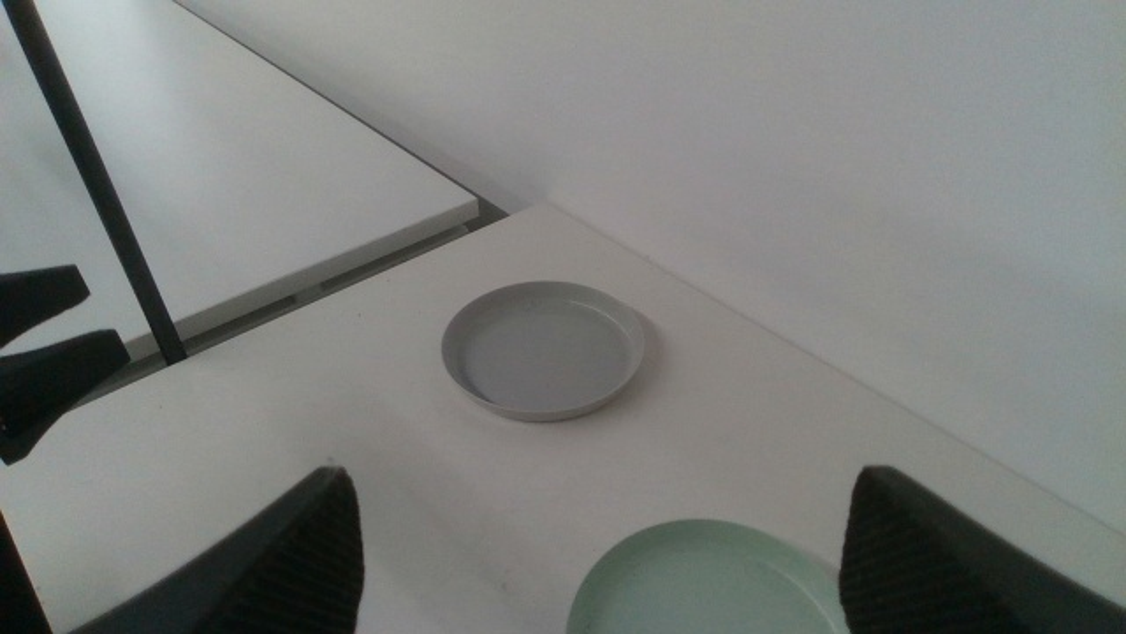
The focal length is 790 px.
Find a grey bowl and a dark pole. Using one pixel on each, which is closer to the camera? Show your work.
Grey bowl: pixel (541, 351), depth ≈ 73.4 cm
Dark pole: pixel (97, 185), depth ≈ 60.7 cm
Compare the depths: 60.7 < 73.4
Closer to the camera: dark pole
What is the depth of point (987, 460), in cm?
63.5
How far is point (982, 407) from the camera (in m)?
0.621
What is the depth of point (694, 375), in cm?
71.3
